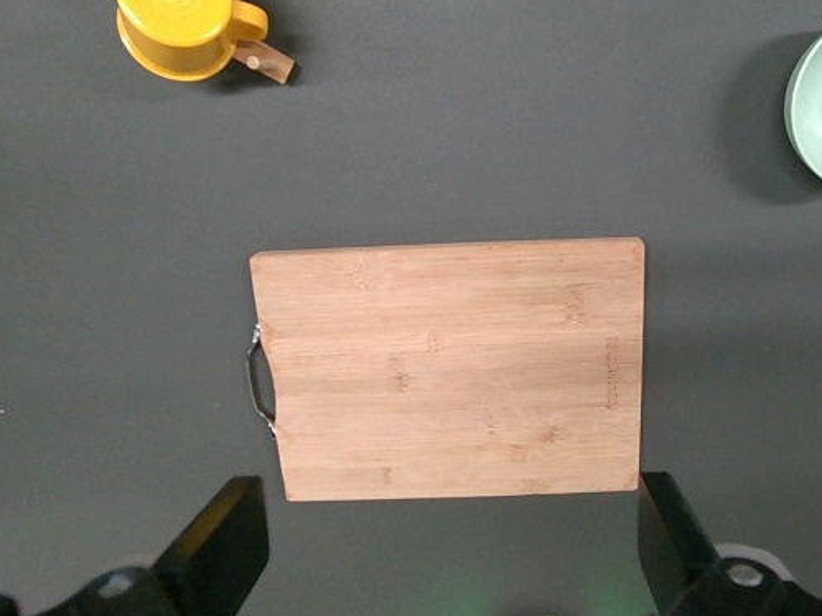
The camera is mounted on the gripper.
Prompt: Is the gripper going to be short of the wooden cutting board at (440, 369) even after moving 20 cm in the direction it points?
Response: Yes.

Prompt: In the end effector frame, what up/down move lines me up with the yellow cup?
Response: Up 20.0 cm.

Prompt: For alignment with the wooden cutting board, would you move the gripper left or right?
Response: Left.

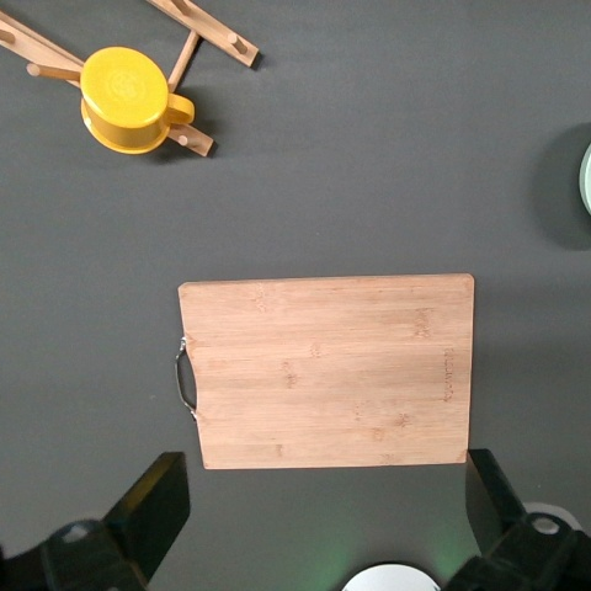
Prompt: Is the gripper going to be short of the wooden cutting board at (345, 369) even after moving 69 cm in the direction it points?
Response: No.

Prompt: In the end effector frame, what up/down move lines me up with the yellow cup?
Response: Up 20.4 cm.

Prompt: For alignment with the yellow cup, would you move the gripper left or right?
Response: Left.

